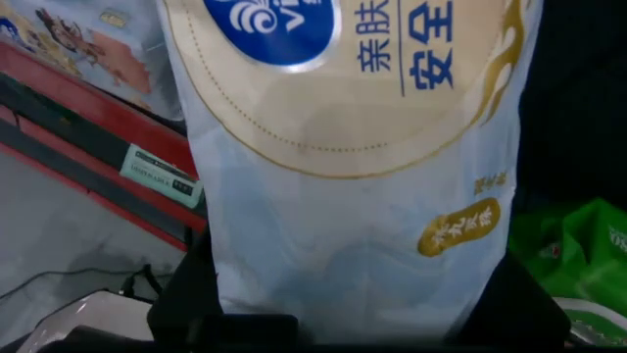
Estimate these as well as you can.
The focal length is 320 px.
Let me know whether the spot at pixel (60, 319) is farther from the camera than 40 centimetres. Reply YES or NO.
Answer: YES
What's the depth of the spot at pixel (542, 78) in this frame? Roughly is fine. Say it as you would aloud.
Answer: Forty centimetres
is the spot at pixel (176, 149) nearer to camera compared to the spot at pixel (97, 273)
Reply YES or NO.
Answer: YES
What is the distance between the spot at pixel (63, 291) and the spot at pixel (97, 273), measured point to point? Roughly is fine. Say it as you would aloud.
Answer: Eleven centimetres
